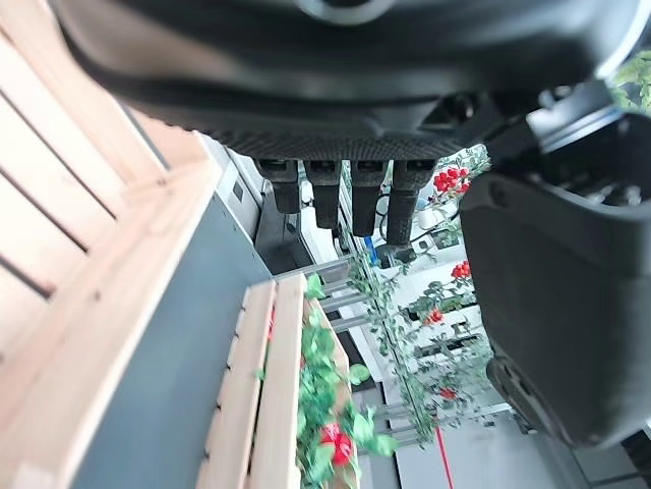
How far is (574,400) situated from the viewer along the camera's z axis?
76 mm

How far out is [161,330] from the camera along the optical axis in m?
0.401

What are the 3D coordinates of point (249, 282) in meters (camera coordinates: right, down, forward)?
(-0.204, 0.058, 0.689)

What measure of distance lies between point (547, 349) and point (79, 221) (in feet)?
1.324

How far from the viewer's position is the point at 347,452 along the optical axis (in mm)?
592

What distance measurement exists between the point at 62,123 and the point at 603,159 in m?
0.453

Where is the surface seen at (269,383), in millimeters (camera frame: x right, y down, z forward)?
(-113, 200, 486)

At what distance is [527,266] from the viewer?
2.89 inches

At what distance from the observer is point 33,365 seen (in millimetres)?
219

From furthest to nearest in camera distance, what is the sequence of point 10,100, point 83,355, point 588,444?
point 10,100 → point 83,355 → point 588,444

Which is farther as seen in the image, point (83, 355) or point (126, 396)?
point (126, 396)

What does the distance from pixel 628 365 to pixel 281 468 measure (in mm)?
427

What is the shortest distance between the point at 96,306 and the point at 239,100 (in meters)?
0.283

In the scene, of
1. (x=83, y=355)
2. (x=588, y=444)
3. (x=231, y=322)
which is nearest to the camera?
(x=588, y=444)

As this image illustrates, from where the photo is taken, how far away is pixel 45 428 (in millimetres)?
174

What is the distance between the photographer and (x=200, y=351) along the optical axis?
466 millimetres

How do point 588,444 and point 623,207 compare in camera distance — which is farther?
point 588,444

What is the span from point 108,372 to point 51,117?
0.940ft

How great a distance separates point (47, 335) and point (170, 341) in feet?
0.584

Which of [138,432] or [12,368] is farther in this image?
[138,432]

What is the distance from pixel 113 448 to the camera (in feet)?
0.976

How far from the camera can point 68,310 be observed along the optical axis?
0.855 feet

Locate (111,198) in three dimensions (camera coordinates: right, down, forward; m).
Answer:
(-0.270, -0.069, 0.364)
